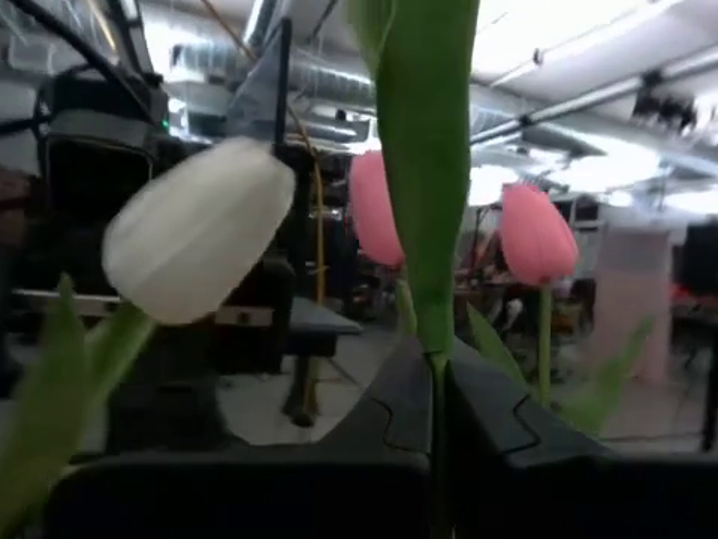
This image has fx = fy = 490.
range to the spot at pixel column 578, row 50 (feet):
12
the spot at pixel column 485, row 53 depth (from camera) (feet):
14
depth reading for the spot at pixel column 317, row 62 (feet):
14
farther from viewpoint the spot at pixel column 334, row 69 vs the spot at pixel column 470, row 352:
spot at pixel column 334, row 69
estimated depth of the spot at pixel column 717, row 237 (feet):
8
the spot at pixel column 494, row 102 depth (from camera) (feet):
15
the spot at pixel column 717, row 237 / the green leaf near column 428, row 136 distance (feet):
10
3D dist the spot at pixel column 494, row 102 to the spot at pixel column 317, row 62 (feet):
6
